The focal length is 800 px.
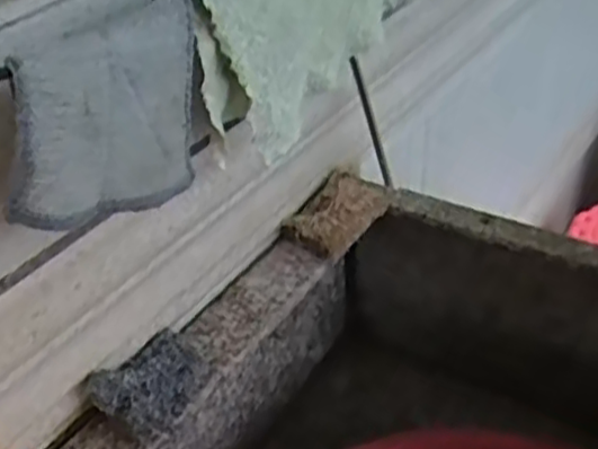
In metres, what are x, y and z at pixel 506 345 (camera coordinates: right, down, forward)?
(0.212, 0.124, 0.818)

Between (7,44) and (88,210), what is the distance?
0.340 ft

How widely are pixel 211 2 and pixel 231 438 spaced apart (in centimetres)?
44.1

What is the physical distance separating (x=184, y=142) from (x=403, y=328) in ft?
1.520

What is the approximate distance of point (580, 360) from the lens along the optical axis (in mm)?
777

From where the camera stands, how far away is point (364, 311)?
90.1 centimetres

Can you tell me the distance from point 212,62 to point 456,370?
0.501m

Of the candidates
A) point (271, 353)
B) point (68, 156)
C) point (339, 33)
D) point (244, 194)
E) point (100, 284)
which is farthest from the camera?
point (271, 353)

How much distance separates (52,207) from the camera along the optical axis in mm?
420

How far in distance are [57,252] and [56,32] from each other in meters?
0.145

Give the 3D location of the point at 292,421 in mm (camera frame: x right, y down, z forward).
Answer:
(-7, 208, 839)

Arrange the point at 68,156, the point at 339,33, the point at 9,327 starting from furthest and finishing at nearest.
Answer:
1. the point at 339,33
2. the point at 9,327
3. the point at 68,156

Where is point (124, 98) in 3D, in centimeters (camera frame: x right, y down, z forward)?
(-9.7, -7.0, 44.7)

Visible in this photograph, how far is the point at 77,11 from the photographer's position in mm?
480

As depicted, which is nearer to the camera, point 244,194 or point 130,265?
point 130,265

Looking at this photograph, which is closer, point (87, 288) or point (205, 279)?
point (87, 288)

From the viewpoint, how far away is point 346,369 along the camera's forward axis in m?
0.909

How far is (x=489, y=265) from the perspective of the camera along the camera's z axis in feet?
2.514

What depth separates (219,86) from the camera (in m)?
0.531

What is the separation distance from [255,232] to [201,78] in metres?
0.234

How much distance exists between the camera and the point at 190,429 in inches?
28.01

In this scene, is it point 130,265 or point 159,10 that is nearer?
point 159,10

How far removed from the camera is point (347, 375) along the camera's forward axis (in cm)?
90.8
